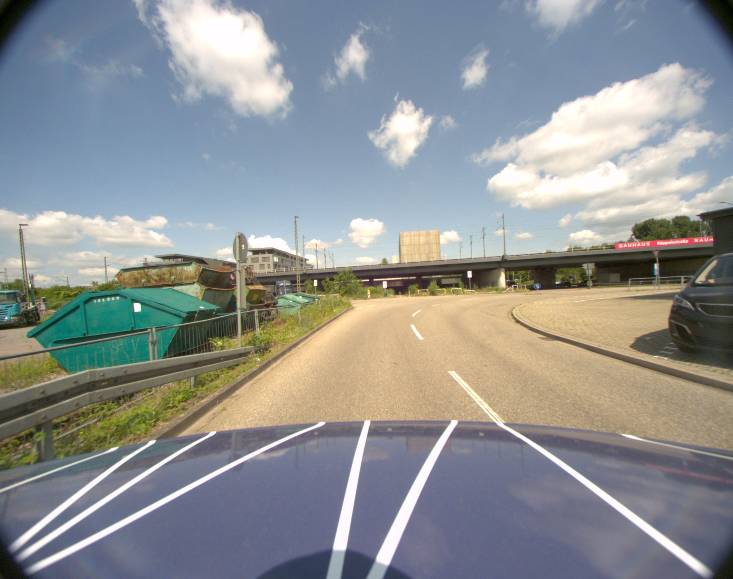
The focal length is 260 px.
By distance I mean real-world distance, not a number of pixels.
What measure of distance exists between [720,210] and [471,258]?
139 ft

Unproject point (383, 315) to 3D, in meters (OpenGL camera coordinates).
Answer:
(0.84, -1.32, -14.46)

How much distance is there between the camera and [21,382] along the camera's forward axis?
5.85 m

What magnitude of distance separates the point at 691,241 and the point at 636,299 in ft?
172

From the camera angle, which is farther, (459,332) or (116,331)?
(459,332)

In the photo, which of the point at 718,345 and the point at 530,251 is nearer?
the point at 718,345

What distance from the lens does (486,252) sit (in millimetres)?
51273

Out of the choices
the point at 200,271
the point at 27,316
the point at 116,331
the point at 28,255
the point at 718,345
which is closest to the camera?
the point at 718,345

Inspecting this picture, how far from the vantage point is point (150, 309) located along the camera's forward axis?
19.8 feet

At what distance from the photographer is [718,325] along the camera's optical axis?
13.5 ft

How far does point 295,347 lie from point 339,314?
27.2 feet

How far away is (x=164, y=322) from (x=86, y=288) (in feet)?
335

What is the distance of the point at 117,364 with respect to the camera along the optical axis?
605cm

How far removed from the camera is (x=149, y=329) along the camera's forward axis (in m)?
6.11

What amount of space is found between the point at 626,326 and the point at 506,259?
49702 millimetres

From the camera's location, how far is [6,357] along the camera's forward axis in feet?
28.7

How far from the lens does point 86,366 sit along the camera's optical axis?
19.8 feet

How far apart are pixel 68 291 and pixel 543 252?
11026cm

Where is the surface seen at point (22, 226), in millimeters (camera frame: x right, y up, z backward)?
(-35068, 6729, -26156)

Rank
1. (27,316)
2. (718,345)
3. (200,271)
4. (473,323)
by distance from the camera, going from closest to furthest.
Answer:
1. (718,345)
2. (200,271)
3. (473,323)
4. (27,316)

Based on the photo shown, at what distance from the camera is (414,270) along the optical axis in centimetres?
5677

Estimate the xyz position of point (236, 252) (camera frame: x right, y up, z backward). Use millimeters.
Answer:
(-2548, 761, -4982)

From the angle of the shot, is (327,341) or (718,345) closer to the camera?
(718,345)
